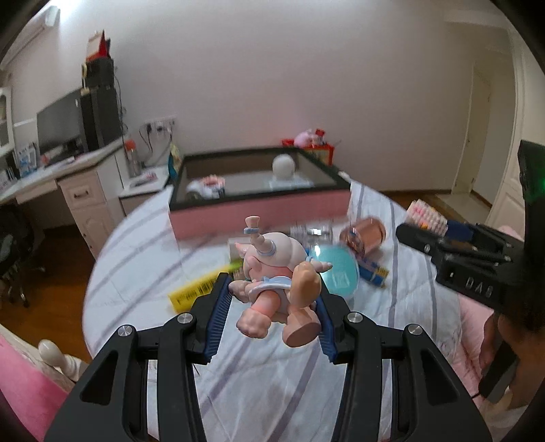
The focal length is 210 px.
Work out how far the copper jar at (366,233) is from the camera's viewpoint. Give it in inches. Around 9in.
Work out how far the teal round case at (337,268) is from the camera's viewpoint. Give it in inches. Around 8in.
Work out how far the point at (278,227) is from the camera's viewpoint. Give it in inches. Around 12in.
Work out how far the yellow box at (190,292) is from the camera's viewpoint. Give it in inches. Around 7in.
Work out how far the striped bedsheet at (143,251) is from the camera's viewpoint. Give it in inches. Around 10in.
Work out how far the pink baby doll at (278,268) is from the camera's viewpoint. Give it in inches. Around 4in.
